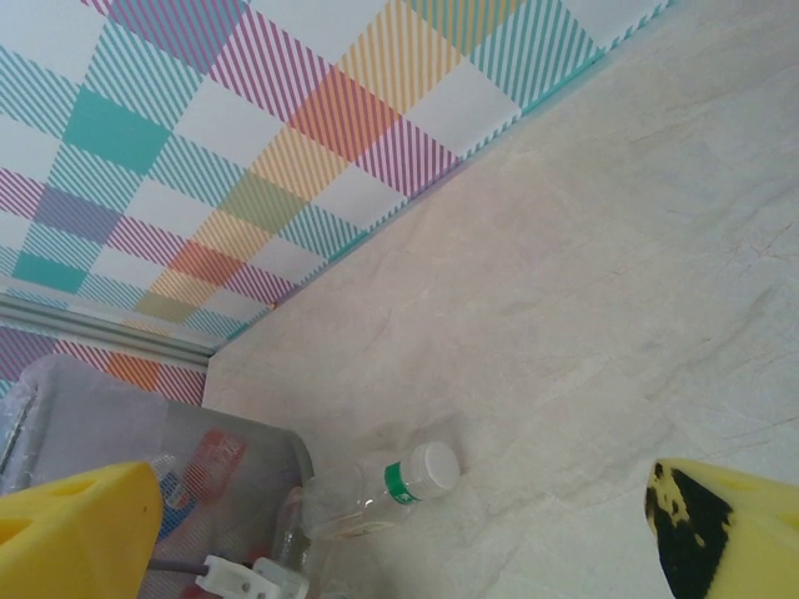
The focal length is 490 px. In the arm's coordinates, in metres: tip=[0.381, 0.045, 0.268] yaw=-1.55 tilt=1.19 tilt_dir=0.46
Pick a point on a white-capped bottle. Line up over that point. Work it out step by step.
White-capped bottle: pixel (367, 496)
Going straight down, the gripper lands at: (779, 550)
Gap right in the picture ~ -0.275 m
Gap up in the picture ~ 0.056 m
Picture right, in the arm's axes = (cos(yaw), sin(yaw)) = (cos(-1.55), sin(-1.55)) = (0.021, -1.000)
Picture up, in the arm's axes = (-sin(yaw), cos(yaw)) = (1.000, 0.021)
Move = gap right * picture right + gap up * picture up = -0.275 * (0.021, -1.000) + 0.056 * (1.000, 0.021) = (0.050, 0.276) m
New position = tip + move = (0.381, 0.045) + (0.050, 0.276) = (0.431, 0.321) m
Distance to move = sqrt(0.050**2 + 0.276**2) = 0.280 m
Already lined up (within 0.02 m)? 0.280 >= 0.02, so no
